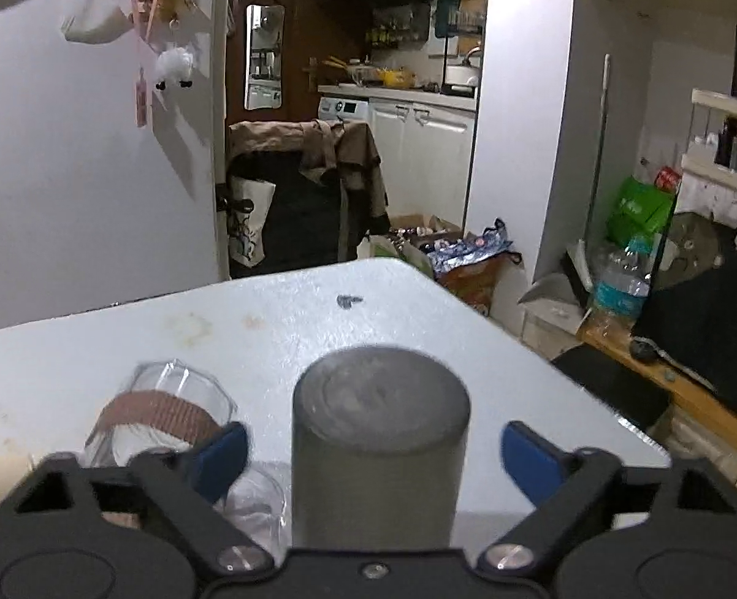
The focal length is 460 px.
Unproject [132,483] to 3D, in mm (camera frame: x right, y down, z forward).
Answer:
(-47, 35, 75)

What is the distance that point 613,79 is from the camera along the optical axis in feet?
4.259

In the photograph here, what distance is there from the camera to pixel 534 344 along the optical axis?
1.603m

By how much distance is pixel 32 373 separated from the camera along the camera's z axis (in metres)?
0.299

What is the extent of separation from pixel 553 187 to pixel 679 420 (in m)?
0.843

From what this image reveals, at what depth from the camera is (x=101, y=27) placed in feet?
2.248

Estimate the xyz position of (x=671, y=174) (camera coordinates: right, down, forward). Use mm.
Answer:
(1081, -459, 1326)

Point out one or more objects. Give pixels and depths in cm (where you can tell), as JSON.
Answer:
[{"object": "pink band", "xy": [162, 422]}, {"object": "grey cup", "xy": [380, 461], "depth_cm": 12.3}]

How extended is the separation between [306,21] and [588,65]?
2.176 m

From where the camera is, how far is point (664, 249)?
45.19 inches

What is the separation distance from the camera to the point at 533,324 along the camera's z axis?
1590 mm

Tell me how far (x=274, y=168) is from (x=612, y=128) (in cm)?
118.7

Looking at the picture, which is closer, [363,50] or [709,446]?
[709,446]

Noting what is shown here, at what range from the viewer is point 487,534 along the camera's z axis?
211 mm

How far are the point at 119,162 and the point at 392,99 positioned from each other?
163.1 centimetres

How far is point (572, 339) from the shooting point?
1440 millimetres

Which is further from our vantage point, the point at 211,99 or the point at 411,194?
the point at 411,194

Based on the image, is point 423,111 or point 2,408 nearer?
point 2,408
